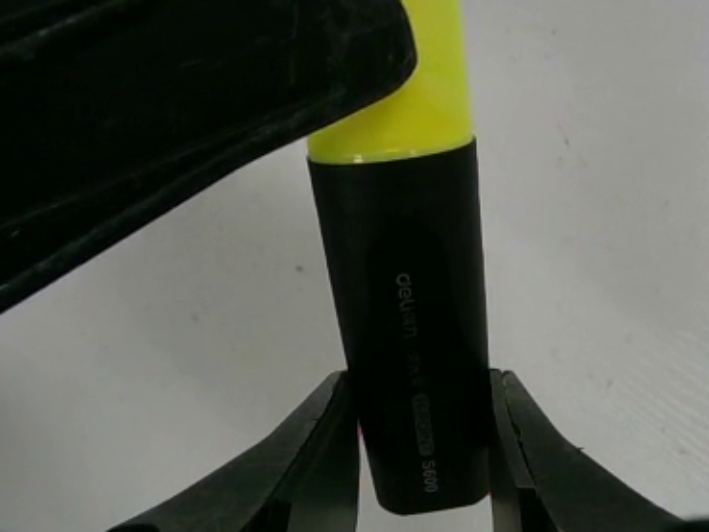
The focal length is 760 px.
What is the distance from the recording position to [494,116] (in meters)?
0.296

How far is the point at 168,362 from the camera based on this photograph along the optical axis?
13.88 inches

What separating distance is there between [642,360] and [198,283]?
0.194 m

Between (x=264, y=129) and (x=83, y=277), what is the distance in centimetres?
30.0

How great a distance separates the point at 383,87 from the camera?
0.107 meters

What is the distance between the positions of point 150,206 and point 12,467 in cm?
33.4

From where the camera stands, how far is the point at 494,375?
0.135 meters

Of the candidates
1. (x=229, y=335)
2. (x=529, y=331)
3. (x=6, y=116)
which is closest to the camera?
(x=6, y=116)

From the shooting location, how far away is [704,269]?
256 mm

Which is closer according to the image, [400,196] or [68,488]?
[400,196]

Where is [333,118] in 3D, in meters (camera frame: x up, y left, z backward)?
(0.020, 0.003, -0.105)

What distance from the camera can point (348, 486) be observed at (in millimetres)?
121

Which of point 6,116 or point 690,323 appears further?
point 690,323

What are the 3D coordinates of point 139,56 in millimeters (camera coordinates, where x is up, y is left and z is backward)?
(24, 25, -93)

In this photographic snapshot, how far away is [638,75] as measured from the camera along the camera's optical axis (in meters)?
0.272

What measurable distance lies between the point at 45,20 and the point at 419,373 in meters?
0.079

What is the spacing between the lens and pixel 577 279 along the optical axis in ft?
0.903

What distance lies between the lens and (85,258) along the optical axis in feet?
0.327

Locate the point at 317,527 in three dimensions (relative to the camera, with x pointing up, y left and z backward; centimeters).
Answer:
(-3.2, 0.4, -9.4)

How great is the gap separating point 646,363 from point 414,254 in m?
0.170

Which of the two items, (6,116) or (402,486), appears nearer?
(6,116)

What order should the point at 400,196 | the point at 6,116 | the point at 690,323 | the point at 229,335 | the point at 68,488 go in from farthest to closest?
the point at 68,488, the point at 229,335, the point at 690,323, the point at 400,196, the point at 6,116

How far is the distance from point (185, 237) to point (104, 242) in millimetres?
258
